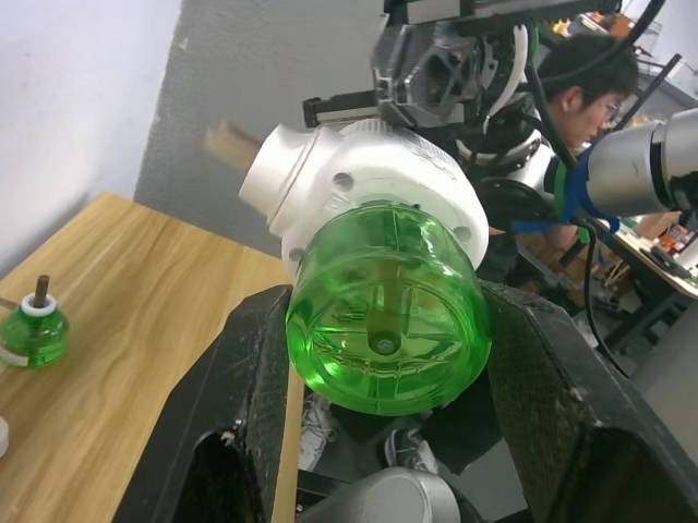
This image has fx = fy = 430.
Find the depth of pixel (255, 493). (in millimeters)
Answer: Pixel (255, 493) lies at roughly 61 millimeters from the camera.
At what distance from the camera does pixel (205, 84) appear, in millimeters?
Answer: Pixel (205, 84) has a depth from the camera of 651 millimeters.
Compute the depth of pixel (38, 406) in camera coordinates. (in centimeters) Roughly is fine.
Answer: The camera sees pixel (38, 406) at a depth of 30 centimeters.
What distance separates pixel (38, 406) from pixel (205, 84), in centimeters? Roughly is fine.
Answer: Taking depth into account, pixel (38, 406) and pixel (205, 84) are 51 centimeters apart.
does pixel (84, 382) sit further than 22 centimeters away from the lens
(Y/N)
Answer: Y
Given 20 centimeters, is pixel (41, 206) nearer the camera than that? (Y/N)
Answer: N
